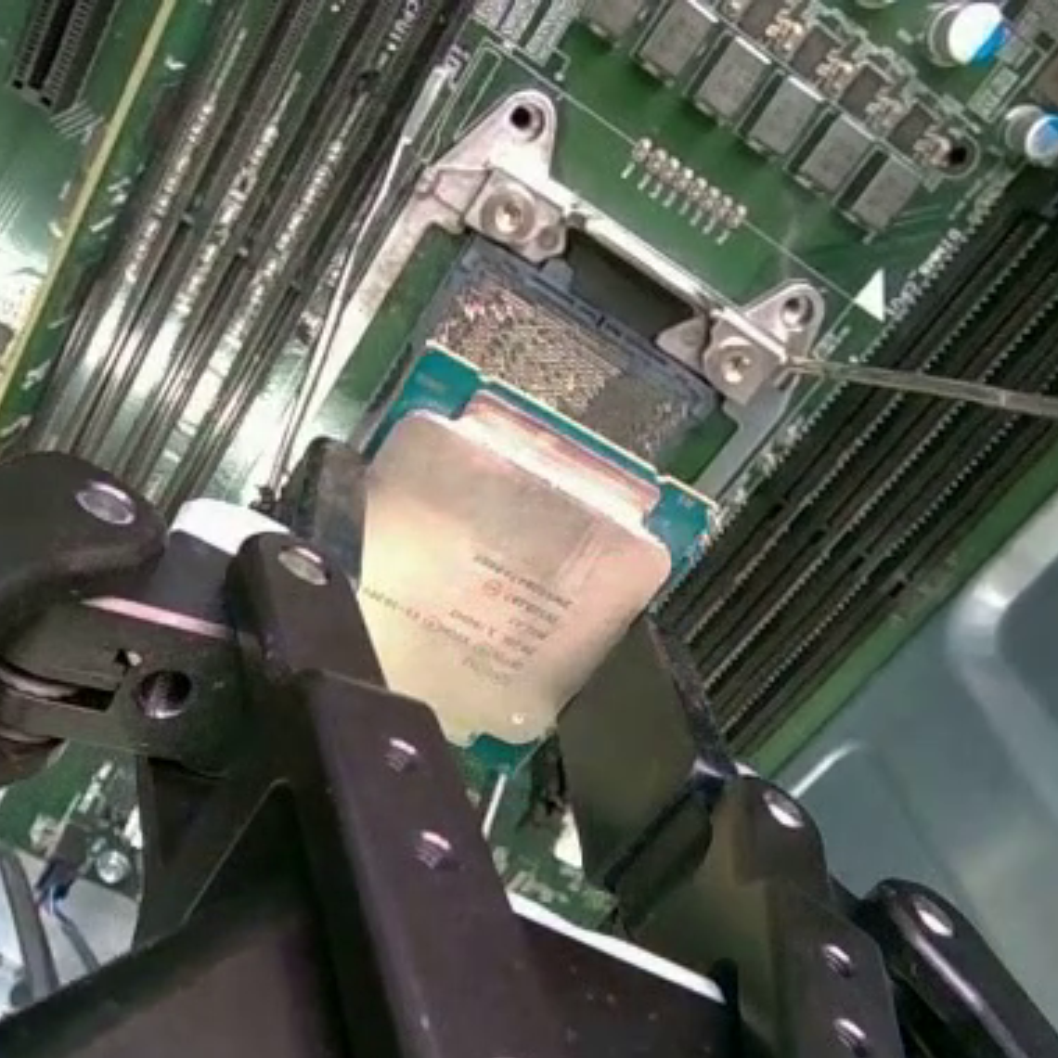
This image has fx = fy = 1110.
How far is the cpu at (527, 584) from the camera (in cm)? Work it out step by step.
Actual size ≈ 4.1 cm
Edge pixels: (369, 476), (615, 644)
Size in the image = sqrt((615 - 369)^2 + (644 - 476)^2) = 298 px
Depth = focal length * actual size / size in the image = 1110 * 4.1 / 298 = 15.3 cm
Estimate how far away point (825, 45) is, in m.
0.166
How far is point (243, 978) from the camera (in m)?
0.069
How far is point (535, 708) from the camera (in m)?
0.159
